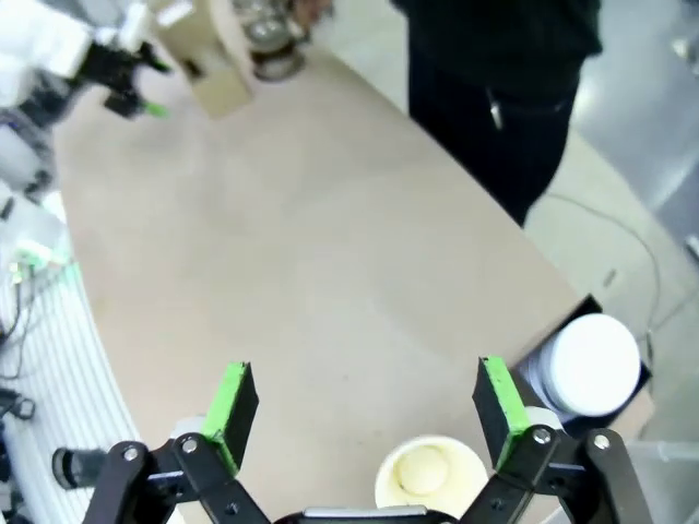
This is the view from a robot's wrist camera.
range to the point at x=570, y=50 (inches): 16.0
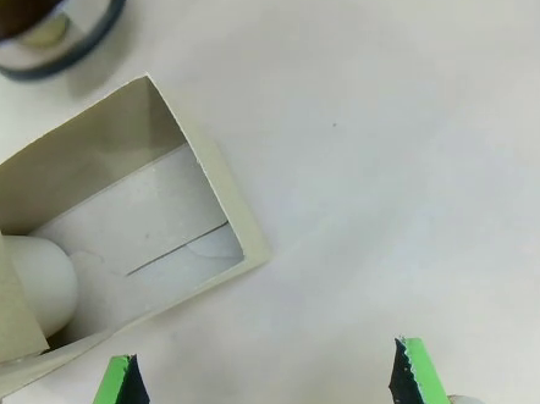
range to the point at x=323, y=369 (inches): 9.0
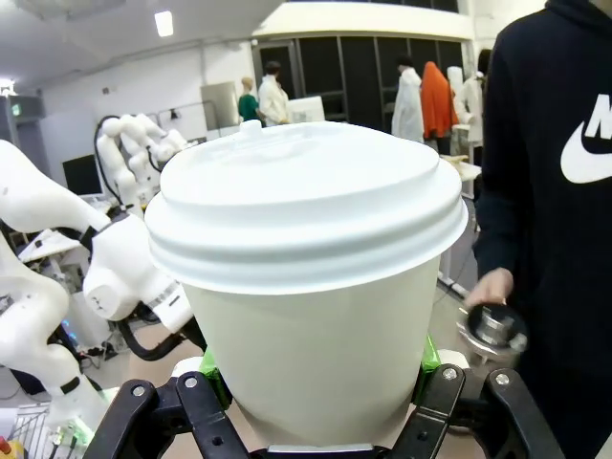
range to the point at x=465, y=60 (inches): 259.2
